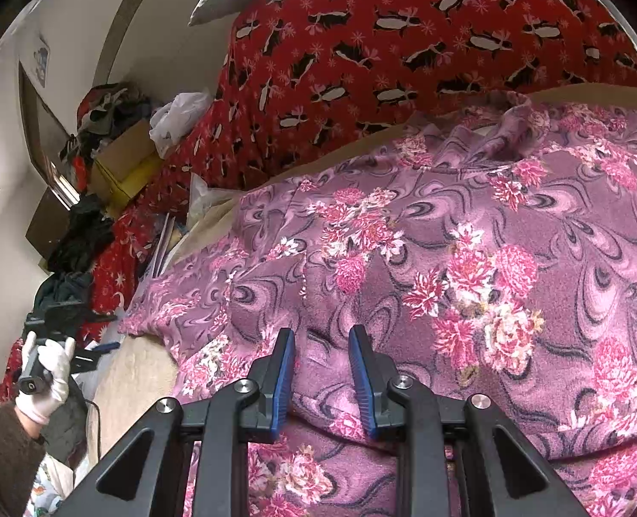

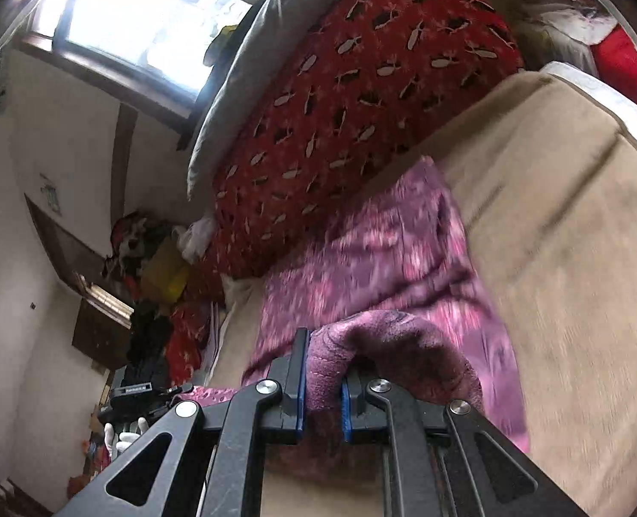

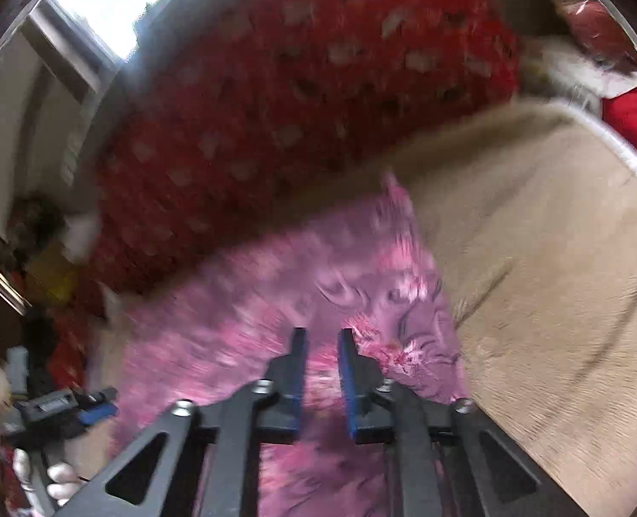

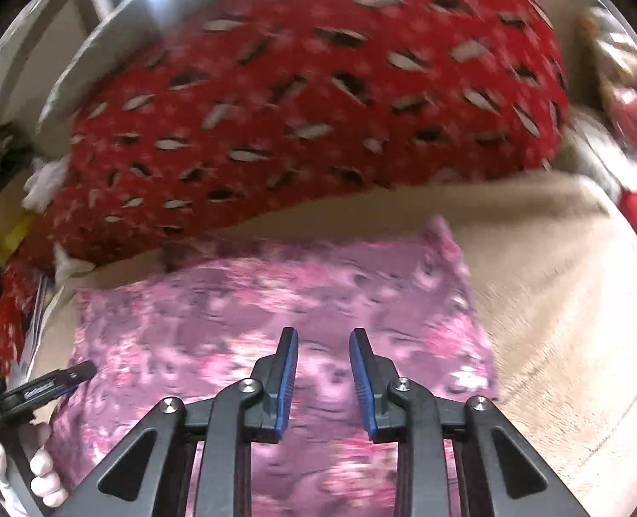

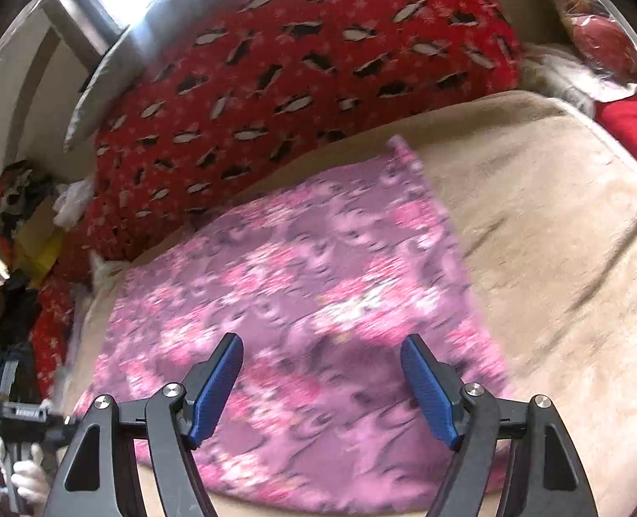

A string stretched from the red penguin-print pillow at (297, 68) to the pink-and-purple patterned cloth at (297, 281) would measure 27.3 centimetres.
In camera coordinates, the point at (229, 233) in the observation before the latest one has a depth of 26.0 centimetres.
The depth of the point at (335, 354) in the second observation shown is 9.0 centimetres.
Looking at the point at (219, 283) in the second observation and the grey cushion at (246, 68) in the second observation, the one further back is the point at (219, 283) in the second observation.
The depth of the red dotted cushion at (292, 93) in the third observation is 26.7 centimetres.
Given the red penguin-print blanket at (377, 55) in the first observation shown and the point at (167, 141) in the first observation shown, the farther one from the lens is the point at (167, 141) in the first observation shown.
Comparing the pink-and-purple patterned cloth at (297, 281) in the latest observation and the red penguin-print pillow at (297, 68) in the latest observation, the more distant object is the red penguin-print pillow.
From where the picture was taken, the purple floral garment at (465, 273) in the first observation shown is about 9.4 centimetres away.
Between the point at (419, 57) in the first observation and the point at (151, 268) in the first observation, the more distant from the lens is the point at (151, 268) in the first observation.
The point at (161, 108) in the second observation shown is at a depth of 65.9 centimetres.
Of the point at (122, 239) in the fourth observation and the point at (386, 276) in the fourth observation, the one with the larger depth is the point at (122, 239) in the fourth observation.
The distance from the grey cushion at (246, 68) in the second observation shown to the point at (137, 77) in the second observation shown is 63.7 centimetres.
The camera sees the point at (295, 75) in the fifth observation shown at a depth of 27.6 centimetres.
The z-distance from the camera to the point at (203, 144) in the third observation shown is 31.1 centimetres.
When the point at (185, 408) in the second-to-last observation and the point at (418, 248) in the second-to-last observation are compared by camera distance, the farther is the point at (418, 248) in the second-to-last observation.
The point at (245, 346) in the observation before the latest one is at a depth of 15.5 centimetres.
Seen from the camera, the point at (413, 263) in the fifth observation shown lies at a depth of 14.6 centimetres.
